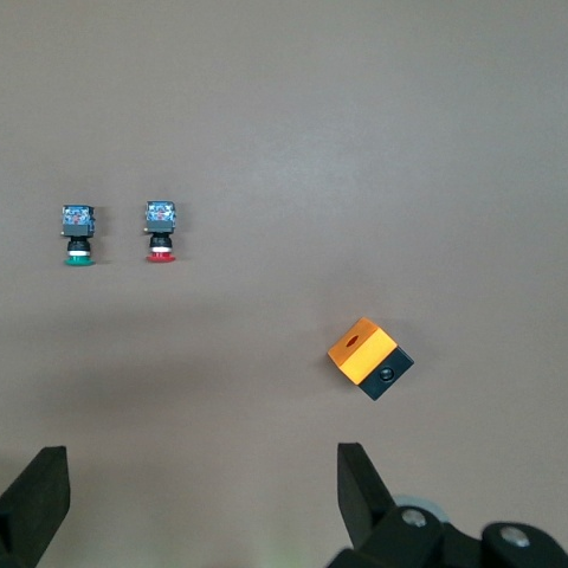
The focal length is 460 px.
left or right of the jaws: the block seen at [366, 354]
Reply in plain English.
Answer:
Horizontally, the block seen at [366, 354] is offset from the gripper to the right.
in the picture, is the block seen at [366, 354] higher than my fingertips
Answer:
Yes.
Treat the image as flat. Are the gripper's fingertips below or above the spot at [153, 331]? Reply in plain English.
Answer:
In the image, the gripper's fingertips are below the spot at [153, 331].
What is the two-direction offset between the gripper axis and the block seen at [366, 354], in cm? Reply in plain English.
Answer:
The alignment correction needed for the block seen at [366, 354] in the tool frame is 18.0 centimetres right and 7.3 centimetres down.
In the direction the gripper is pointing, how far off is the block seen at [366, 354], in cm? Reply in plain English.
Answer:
Along the gripper's pointing direction, the block seen at [366, 354] lies ahead of the fingertips by 40.0 centimetres.
